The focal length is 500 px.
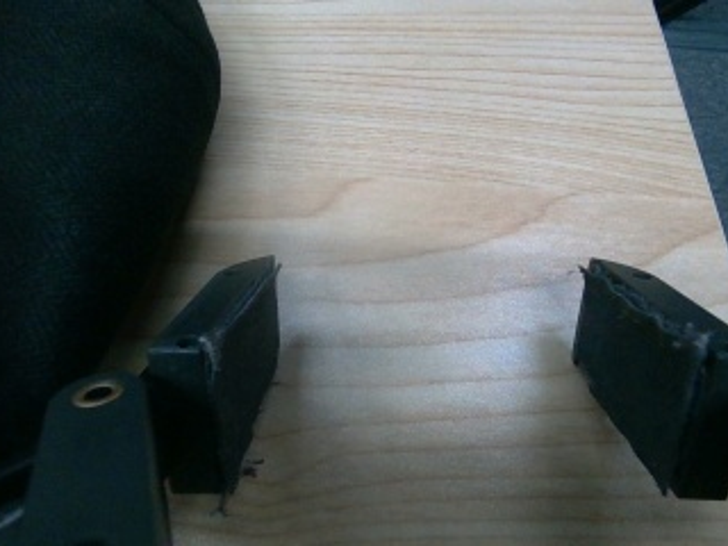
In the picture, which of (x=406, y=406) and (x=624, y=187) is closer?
(x=406, y=406)

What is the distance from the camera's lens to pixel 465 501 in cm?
9.8

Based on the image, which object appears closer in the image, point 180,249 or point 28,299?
point 28,299

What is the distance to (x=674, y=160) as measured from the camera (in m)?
0.137

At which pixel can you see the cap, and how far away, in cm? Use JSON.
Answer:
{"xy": [35, 171], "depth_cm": 9.0}

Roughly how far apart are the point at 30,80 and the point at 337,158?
2.84 inches

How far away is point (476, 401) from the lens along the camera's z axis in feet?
0.351

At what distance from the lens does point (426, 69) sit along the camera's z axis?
15.7 centimetres

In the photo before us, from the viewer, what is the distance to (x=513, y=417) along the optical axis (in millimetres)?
105

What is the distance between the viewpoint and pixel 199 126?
0.115m

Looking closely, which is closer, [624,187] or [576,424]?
[576,424]

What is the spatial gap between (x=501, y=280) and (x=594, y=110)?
68 mm

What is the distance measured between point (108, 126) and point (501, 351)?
95mm

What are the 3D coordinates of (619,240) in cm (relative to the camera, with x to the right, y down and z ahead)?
(6.6, -0.9, 12.5)

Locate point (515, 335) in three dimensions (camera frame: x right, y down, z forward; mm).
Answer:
(35, 15, 114)

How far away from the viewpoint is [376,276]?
122mm

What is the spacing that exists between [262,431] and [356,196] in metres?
0.064

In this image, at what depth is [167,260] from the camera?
4.97 inches
